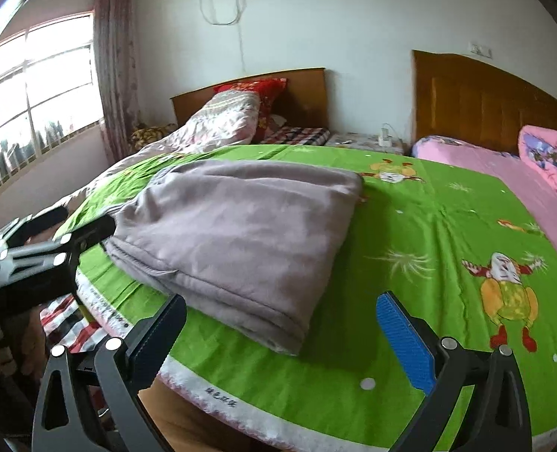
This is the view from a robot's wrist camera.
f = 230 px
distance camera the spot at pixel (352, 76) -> 1281 millimetres
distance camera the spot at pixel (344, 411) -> 112 millimetres
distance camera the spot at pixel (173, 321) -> 89 millimetres
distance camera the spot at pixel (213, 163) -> 347 millimetres
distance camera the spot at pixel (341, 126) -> 1526 millimetres
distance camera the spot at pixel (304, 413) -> 115 millimetres
